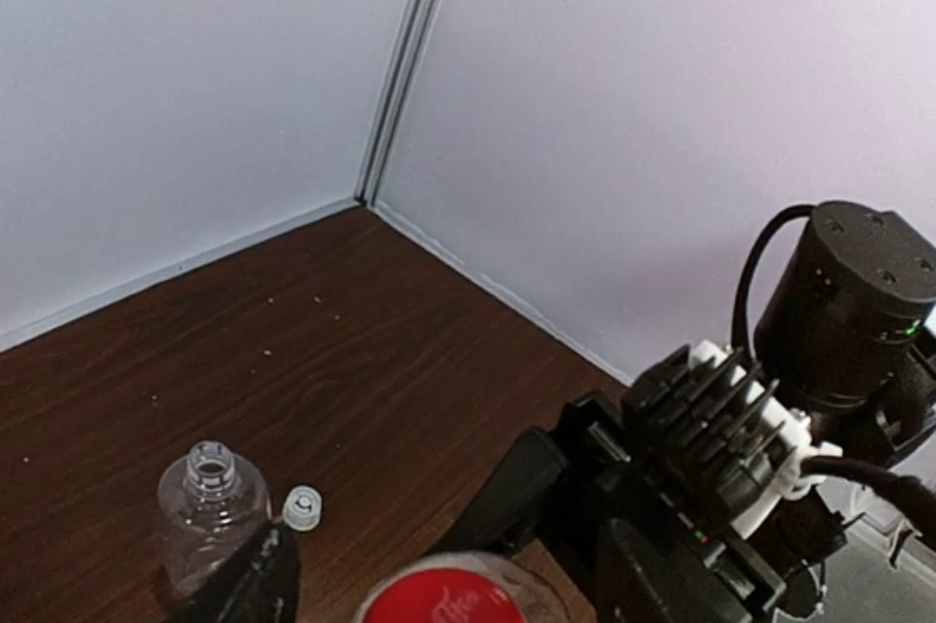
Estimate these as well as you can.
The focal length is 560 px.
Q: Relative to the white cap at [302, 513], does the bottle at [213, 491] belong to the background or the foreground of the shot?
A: the foreground
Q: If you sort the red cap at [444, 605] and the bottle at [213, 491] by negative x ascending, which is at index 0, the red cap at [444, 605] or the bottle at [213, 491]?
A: the red cap
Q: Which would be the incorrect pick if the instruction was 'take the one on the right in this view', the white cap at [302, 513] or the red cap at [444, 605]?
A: the white cap
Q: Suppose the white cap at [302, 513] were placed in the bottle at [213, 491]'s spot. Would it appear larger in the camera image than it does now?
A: yes
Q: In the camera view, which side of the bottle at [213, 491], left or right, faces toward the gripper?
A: right
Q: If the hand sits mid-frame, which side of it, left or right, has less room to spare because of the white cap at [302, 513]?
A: left
